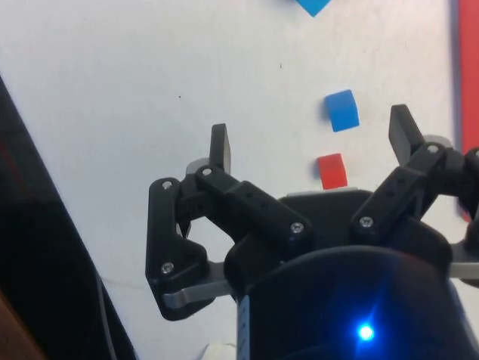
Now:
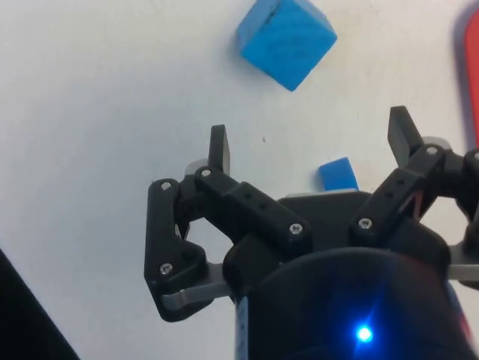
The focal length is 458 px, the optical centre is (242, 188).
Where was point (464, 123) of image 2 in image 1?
[452, 69]
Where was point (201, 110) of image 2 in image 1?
[229, 35]
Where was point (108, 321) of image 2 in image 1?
[123, 229]
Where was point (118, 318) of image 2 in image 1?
[132, 227]
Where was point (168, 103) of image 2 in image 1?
[202, 25]
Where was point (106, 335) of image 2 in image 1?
[120, 242]
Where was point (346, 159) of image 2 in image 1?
[349, 92]
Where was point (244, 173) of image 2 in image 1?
[260, 98]
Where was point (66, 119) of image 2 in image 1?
[111, 32]
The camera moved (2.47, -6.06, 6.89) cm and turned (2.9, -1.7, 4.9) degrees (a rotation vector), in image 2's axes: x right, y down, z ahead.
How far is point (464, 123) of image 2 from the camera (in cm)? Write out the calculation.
Same point in image 1: (452, 69)
Lens distortion: small
Without the rotation = (452, 69) rotated by (-2.9, 1.7, -4.9) degrees = (456, 74)
Shift in y = 74 - 123 = -49 px
Pixels from centre = 74 - 188 = -114 px
Depth = (focal length * move down - pixels from centre * move ahead) / shift = (458 * (-6.06) - (-114) * 6.89) / (-49) = (-2775.48 - (-785.46)) / (-49) = -1990.02 / (-49) = 40.6 cm
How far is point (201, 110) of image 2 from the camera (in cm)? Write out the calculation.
Same point in image 1: (229, 35)
Lens distortion: small
Without the rotation = (229, 35) rotated by (-2.9, 1.7, -4.9) degrees = (231, 62)
Shift in y = 62 - 110 = -48 px
Pixels from centre = 62 - 188 = -126 px
Depth = (focal length * move down - pixels from centre * move ahead) / shift = (458 * (-6.06) - (-126) * 6.89) / (-48) = (-2775.48 - (-868.14)) / (-48) = -1907.34 / (-48) = 39.7 cm
